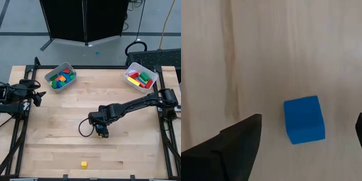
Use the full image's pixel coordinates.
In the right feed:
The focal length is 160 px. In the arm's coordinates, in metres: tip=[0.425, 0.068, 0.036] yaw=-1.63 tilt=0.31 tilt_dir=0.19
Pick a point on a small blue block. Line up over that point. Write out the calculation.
Small blue block: pixel (304, 119)
Spot straight below the gripper: (310, 112)
Gap right in the picture ≈ -0.004 m
Gap up in the picture ≈ -0.005 m
Picture right, in the arm's axes = (cos(yaw), sin(yaw)) = (cos(-1.63), sin(-1.63)) = (-0.059, -0.998)
Picture up, in the arm's axes = (-sin(yaw), cos(yaw)) = (0.998, -0.059)
Move = gap right * picture right + gap up * picture up = -0.004 * (-0.059, -0.998) + (-0.005) * (0.998, -0.059) = (-0.005, 0.004) m
Target = tip + move = (0.425, 0.068) + (-0.005, 0.004) = (0.420, 0.072) m
Distance to move = sqrt((-0.005)^2 + 0.004^2) = 0.006 m
Lined up before the move (within 0.02 m)? 0.006 < 0.02, so yes
